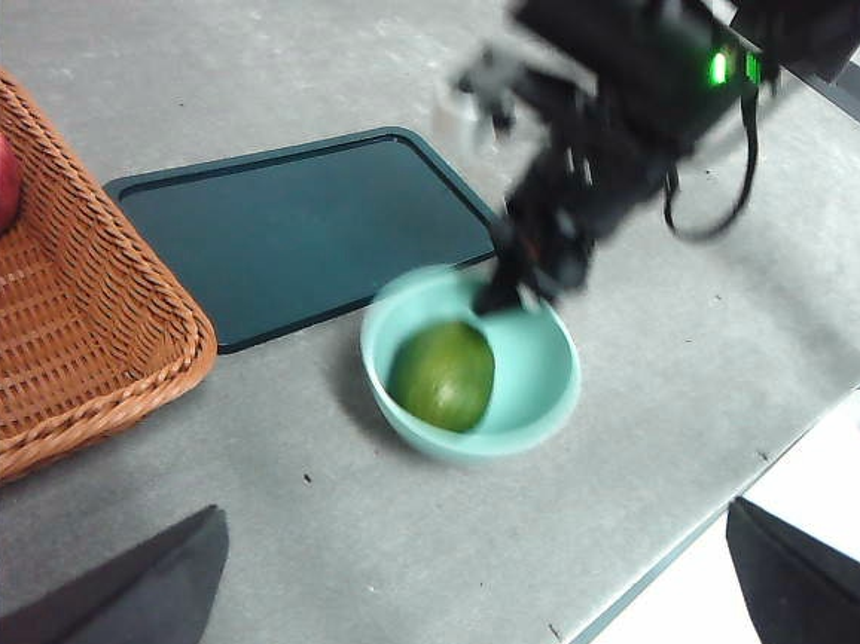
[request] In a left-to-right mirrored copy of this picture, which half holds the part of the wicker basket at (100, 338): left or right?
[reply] Right.
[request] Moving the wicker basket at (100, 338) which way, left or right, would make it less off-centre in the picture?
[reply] Right.
